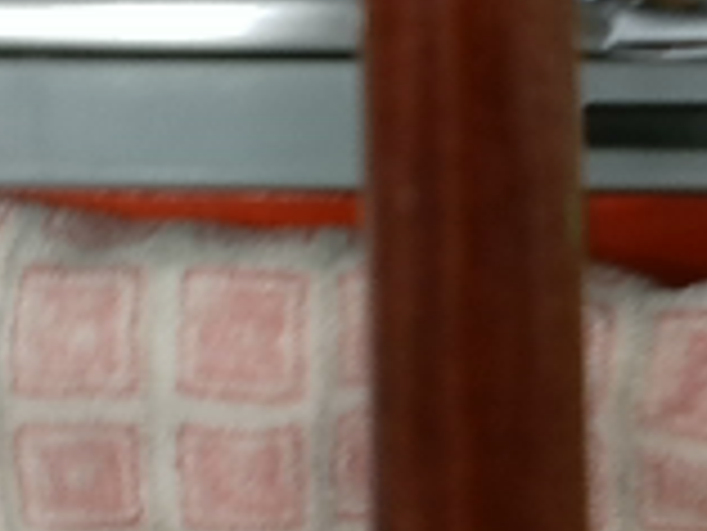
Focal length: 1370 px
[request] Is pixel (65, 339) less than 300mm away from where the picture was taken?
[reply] yes
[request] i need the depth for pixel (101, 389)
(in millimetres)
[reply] Pixel (101, 389) sits about 194mm away.
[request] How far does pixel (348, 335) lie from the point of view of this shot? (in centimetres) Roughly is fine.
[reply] 19cm from the camera.
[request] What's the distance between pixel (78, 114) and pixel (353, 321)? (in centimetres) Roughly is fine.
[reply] Around 5cm, point to point.
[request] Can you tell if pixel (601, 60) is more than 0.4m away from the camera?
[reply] no
